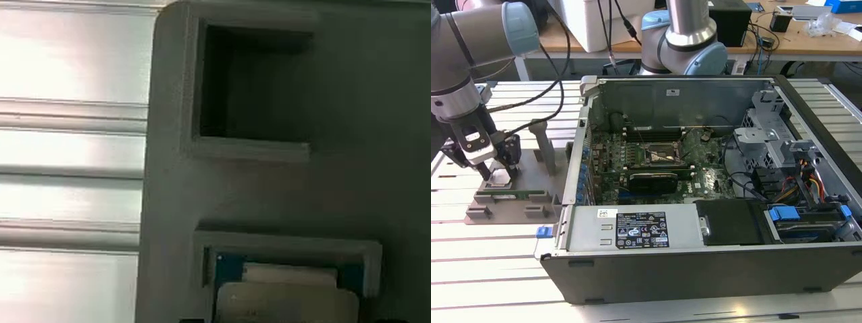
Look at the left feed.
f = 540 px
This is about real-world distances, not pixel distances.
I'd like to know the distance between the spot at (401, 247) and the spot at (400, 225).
0.008 m
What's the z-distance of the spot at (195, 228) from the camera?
0.173 m
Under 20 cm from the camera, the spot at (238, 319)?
Yes
